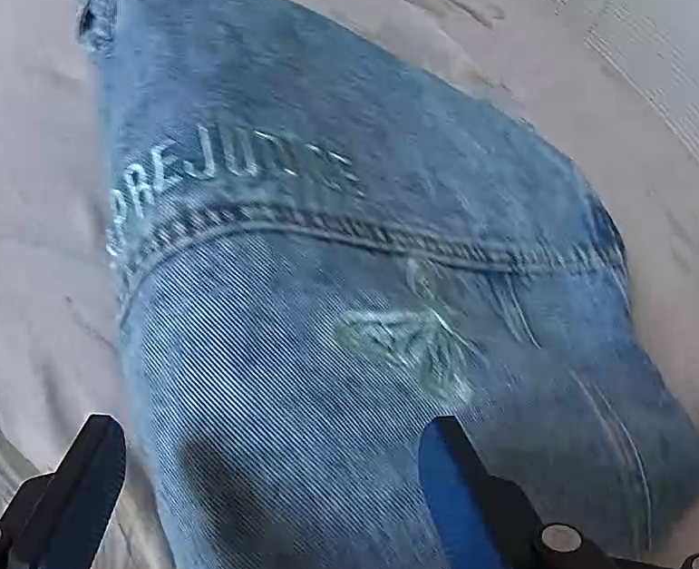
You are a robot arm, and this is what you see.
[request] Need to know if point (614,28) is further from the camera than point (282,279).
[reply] yes
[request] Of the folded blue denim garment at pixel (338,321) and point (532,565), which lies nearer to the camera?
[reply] Point (532,565) sits closer.
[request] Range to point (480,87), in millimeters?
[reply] Point (480,87) sits about 456 mm away.
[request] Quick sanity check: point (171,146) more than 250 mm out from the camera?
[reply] no
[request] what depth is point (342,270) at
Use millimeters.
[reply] It's about 171 mm away.
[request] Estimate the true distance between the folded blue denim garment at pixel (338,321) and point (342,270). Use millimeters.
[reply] Just about 19 mm.
